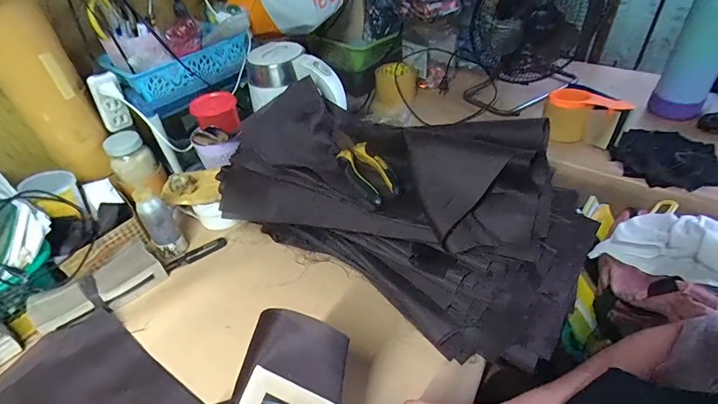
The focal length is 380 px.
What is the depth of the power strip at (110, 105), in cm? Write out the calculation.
Edges: (100, 74), (120, 130)
Actual size: about 10.1 cm
Apparent size = sqrt((120 - 100)^2 + (130 - 74)^2) = 59 px
Depth = focal length * actual size / apparent size = 380 * 10.1 / 59 = 65.1 cm
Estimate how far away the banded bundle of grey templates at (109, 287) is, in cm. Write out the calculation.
Edges: (34, 324), (156, 258)
Actual size: about 20.2 cm
Apparent size = sqrt((156 - 34)^2 + (324 - 258)^2) = 139 px
Depth = focal length * actual size / apparent size = 380 * 20.2 / 139 = 55.2 cm
